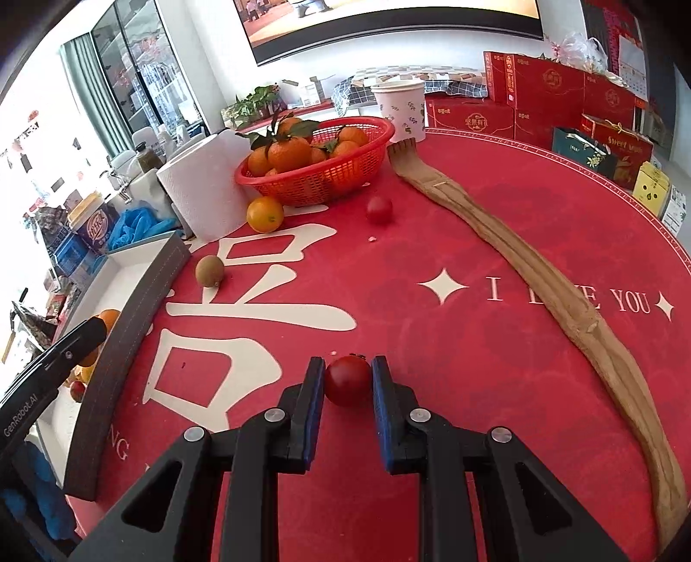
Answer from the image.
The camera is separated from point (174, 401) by 6 inches.
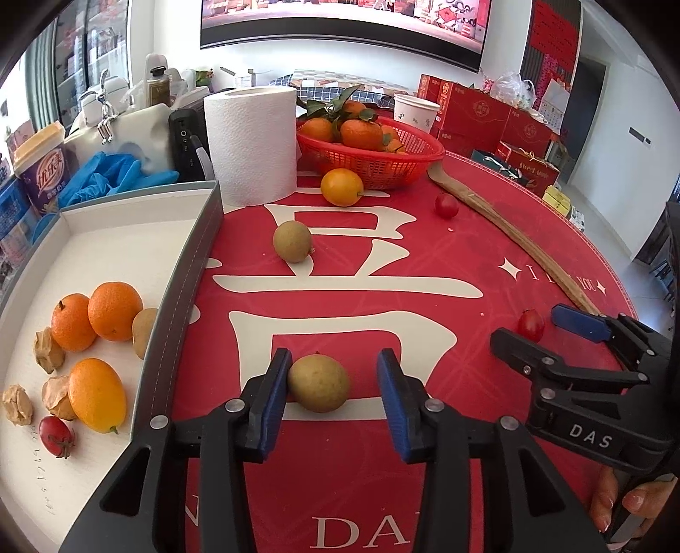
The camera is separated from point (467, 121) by 41 inches.
